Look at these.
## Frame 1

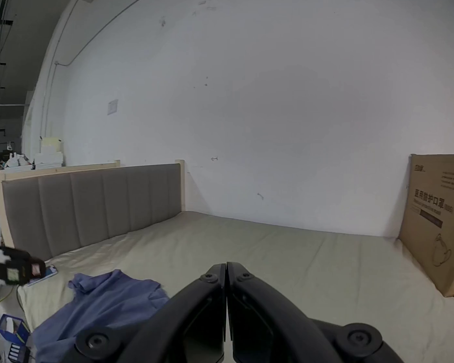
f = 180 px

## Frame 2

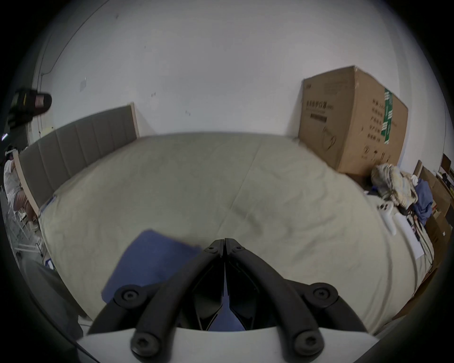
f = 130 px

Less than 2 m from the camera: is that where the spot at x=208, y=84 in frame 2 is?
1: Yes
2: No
1

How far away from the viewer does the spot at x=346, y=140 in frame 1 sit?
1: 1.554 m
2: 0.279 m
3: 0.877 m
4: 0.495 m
3

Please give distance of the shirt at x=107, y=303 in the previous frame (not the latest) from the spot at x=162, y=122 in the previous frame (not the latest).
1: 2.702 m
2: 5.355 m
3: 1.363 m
3

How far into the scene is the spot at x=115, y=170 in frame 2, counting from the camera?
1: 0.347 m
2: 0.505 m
2

